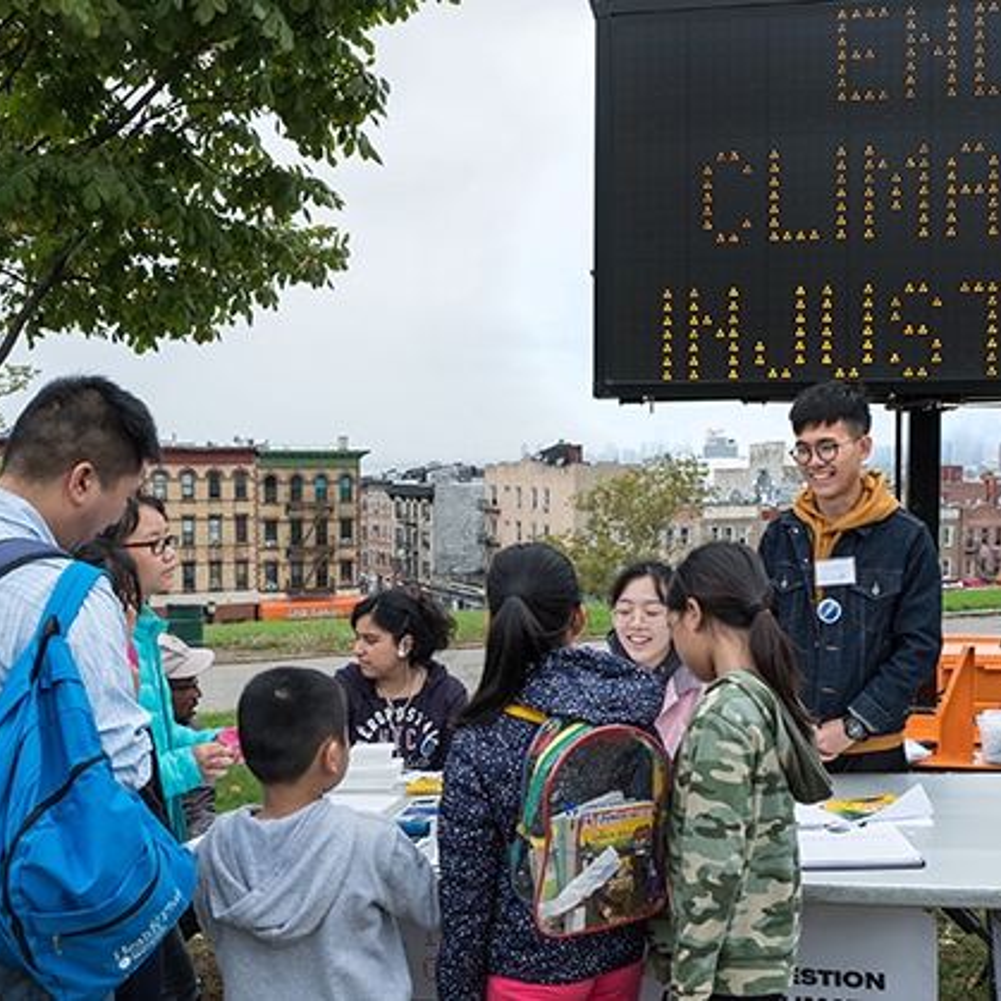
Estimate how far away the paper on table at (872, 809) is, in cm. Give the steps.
Opposite edges: (794, 811), (932, 804)
True span ≈ 34.7 cm
Span in pixels = sqrt((932 - 794)^2 + (811 - 804)^2) = 138 px
Focal length ≈ 1110 px
Depth = focal length * true span / span in pixels = 1110 * 34.7 / 138 = 279.1 cm
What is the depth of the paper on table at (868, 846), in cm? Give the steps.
Opposite edges: (799, 855), (918, 852)
True span ≈ 27.0 cm
Span in pixels = sqrt((918 - 799)^2 + (855 - 852)^2) = 119 px
Depth = focal length * true span / span in pixels = 1110 * 27.0 / 119 = 251.8 cm
